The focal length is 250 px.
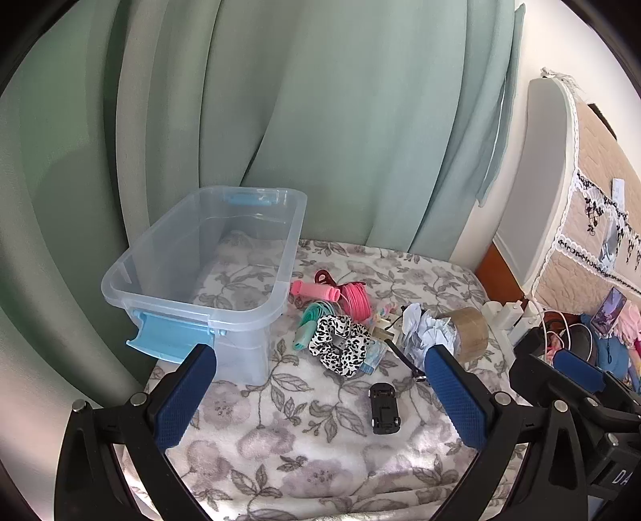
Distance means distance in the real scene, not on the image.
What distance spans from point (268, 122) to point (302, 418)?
1.571 ft

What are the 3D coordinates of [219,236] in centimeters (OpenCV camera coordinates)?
(-20.1, -7.7, 46.0)

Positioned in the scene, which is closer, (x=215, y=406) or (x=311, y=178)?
(x=215, y=406)

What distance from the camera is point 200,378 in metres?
0.087

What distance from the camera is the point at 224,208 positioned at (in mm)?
427

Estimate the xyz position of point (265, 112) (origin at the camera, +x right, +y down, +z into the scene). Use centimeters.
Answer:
(-9.8, -29.8, 36.9)

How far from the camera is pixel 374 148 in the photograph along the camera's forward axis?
1.384 feet

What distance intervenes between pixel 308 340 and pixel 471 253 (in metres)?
0.521

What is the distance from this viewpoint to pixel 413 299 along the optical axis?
1.526ft

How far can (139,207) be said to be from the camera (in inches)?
10.19

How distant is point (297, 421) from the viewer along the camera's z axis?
0.863ft

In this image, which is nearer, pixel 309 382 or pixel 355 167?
pixel 309 382

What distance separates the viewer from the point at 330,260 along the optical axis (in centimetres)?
54.2

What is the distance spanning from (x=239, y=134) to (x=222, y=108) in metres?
0.064

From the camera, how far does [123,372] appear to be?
26.4 cm

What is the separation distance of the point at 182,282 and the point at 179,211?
11.7 cm

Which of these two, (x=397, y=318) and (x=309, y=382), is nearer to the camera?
(x=309, y=382)
